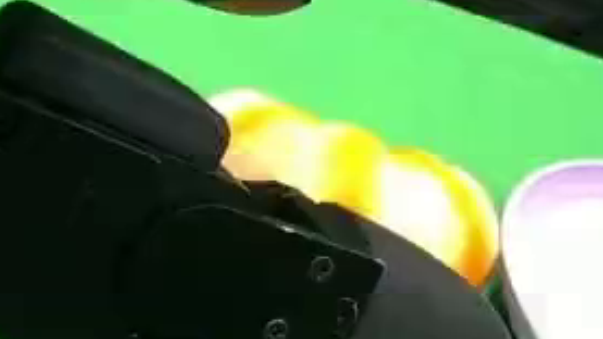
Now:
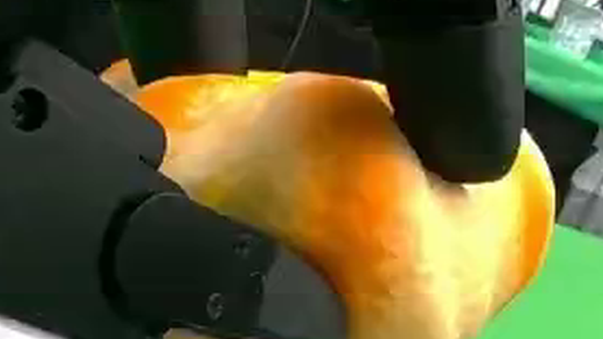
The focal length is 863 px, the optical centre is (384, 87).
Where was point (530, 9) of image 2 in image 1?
out of view
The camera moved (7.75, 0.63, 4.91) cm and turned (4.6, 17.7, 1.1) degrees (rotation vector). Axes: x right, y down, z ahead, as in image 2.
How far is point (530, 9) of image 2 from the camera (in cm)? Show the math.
Same point in image 1: out of view, so can't triangulate
Depth ≈ 100.2 cm
